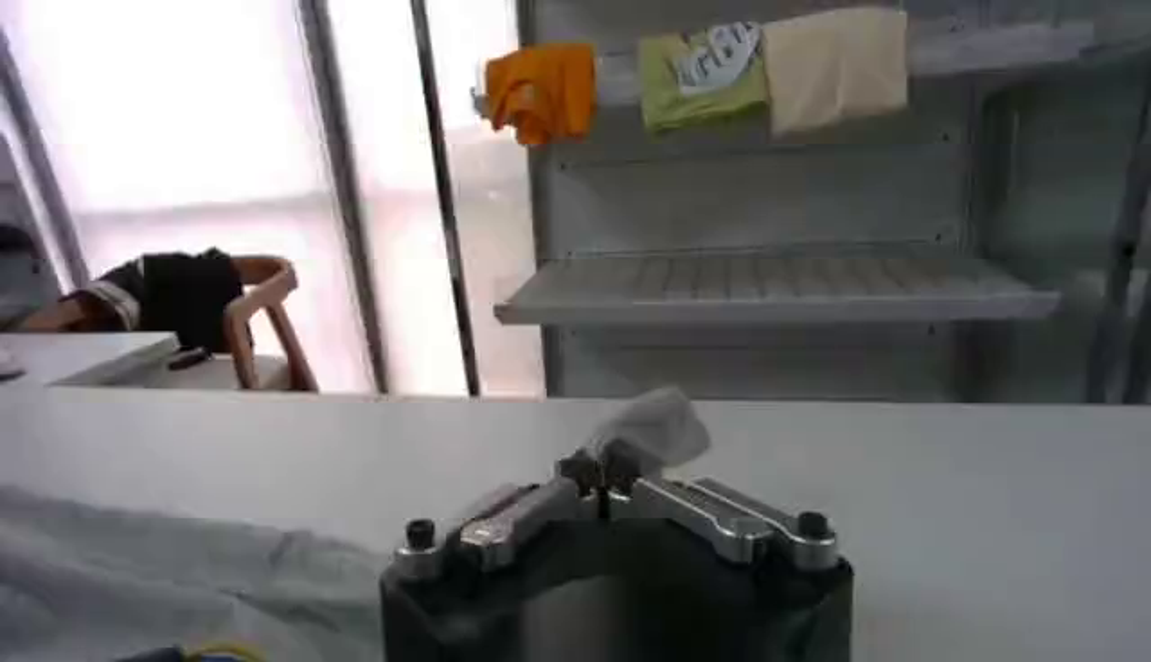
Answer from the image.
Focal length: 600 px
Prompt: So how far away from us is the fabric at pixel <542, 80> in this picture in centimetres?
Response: Roughly 95.6 cm from the viewpoint.

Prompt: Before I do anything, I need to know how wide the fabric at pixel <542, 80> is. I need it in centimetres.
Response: About 18.1 cm, judging by the image.

